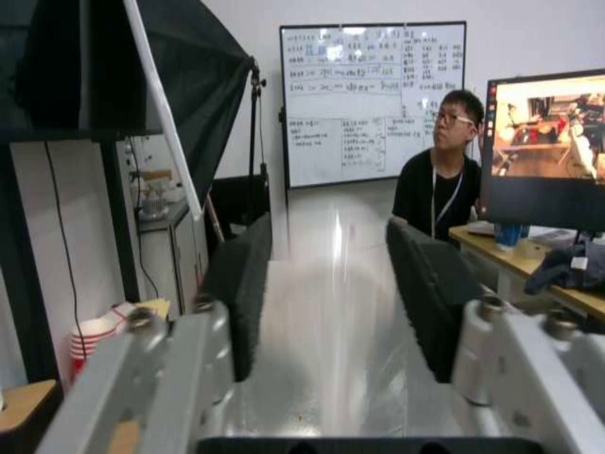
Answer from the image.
In camera coordinates, the spot at (252,34) has a depth of 7.8 feet.
The depth at the spot at (17,277) is 2.2 feet.
In this image, the depth of the spot at (210,45) is roughly 3.7 feet.
Between the spot at (210,45) and the spot at (17,277), the distance is 2.6 feet.
The distance from the camera to the spot at (282,77) exceeds that to the spot at (204,126) by 4.0 feet.
The spot at (399,142) has a depth from the camera of 8.3 feet.
Relative to the camera, the spot at (343,183) sits at a depth of 8.3 feet.
